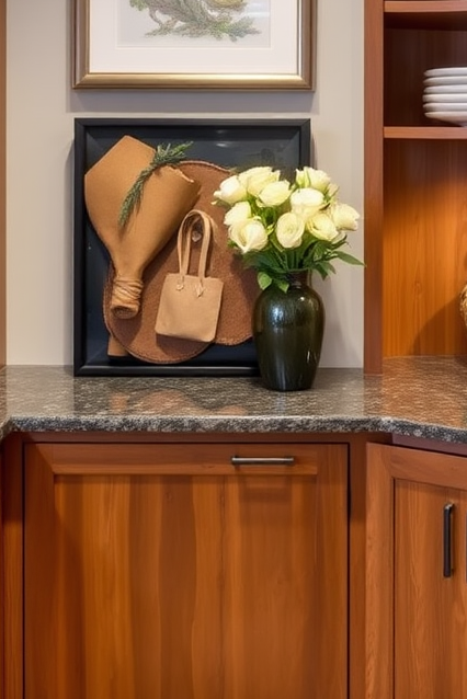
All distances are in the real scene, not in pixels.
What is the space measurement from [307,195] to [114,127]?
0.59 m

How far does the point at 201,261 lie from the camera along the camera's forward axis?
9.81ft

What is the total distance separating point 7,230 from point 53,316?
0.79 ft

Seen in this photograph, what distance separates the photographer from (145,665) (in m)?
2.69

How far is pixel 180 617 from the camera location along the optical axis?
2669 millimetres

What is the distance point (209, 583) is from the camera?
105 inches

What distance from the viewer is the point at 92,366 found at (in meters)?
3.03

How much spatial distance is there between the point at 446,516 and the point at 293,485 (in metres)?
0.32

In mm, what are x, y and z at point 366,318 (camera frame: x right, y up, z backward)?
(321, 76, -3022)

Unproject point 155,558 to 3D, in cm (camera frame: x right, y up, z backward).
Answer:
(-16, -42, -265)

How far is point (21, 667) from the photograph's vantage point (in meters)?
2.69

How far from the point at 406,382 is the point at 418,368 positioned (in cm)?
18

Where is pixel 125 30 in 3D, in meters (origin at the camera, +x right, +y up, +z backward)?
(-0.26, 0.77, -2.97)

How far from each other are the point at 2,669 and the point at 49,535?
0.95 feet

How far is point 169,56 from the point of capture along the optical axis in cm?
297

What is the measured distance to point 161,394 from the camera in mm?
2797

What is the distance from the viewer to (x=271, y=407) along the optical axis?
8.69ft

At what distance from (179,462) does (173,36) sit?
105 cm
